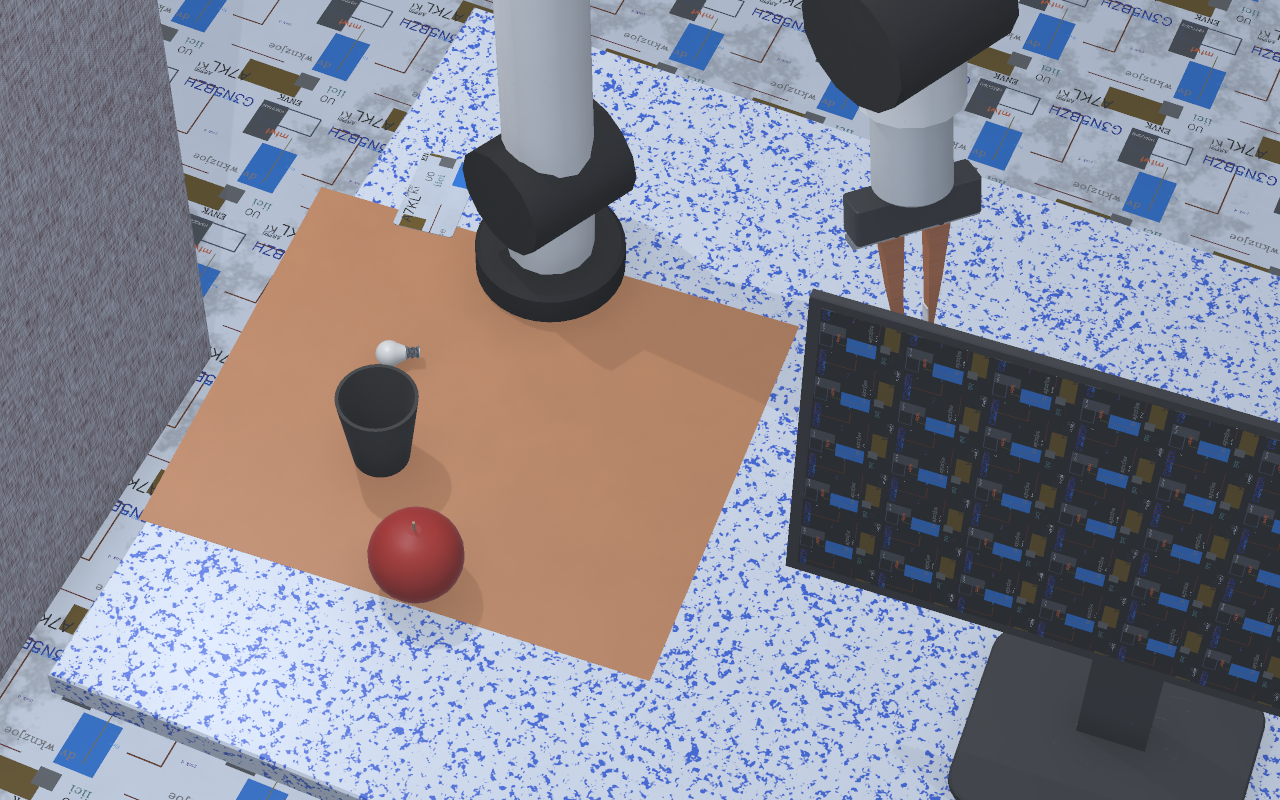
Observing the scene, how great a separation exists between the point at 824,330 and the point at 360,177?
1.671 metres

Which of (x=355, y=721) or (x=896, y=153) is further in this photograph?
(x=355, y=721)

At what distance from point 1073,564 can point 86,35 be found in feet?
3.947

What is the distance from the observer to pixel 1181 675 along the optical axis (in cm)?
240.7

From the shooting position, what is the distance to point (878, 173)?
7.362ft

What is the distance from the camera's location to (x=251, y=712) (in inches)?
100.19

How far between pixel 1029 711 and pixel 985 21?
63.1 cm

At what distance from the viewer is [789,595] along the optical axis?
8.581 ft

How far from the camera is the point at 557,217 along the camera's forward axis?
2.673 meters

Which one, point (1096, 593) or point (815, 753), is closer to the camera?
point (1096, 593)

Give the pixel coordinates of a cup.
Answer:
(378,417)

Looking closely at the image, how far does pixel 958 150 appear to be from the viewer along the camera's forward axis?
3.865 metres

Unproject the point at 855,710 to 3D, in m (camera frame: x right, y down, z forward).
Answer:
(0.168, 0.243, 2.553)

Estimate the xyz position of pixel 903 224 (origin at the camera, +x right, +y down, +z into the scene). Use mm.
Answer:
(183, -122, 2271)

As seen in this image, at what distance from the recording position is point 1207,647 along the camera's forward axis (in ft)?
7.767

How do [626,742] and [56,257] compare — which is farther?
[56,257]

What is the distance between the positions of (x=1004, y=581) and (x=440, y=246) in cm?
67.0

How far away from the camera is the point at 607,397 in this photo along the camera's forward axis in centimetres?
273.0
